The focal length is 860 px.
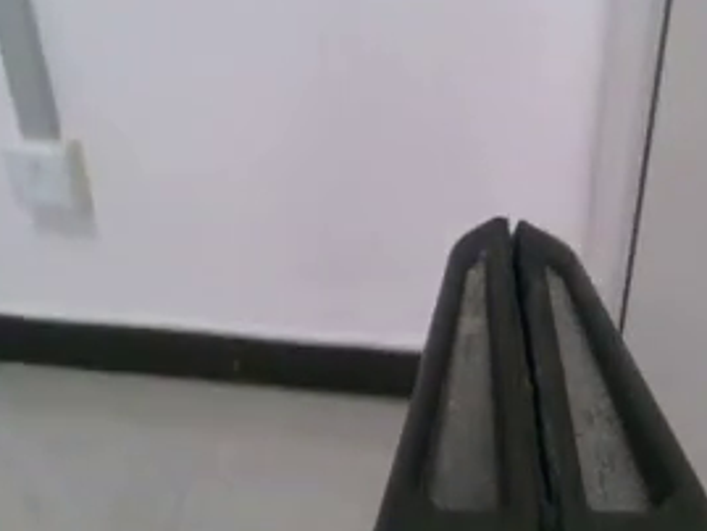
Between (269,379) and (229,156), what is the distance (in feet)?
0.743

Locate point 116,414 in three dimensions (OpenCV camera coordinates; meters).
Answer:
(-0.222, 0.141, 0.835)

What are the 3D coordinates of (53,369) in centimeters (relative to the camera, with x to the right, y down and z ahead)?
(-29.6, 10.4, 88.6)

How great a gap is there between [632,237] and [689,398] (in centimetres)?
12.4

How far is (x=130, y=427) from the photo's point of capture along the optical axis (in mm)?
821

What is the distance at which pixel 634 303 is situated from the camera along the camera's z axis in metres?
0.490

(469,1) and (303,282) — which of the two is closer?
(469,1)

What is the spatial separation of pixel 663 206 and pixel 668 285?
0.052 m

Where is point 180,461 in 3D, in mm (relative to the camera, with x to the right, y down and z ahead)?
(-154, 177, 786)

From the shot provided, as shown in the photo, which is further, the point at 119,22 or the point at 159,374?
the point at 159,374

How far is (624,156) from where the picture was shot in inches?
17.65

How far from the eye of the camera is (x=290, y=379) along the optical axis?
840 millimetres

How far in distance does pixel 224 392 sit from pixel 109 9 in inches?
14.15

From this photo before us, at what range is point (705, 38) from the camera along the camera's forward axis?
407 millimetres

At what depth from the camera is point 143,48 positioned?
719 mm

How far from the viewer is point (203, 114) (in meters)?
0.736

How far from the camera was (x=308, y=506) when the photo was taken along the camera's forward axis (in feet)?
2.421

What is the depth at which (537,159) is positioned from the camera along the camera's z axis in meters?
0.693

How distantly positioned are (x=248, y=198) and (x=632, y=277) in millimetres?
384

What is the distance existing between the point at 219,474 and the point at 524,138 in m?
0.395
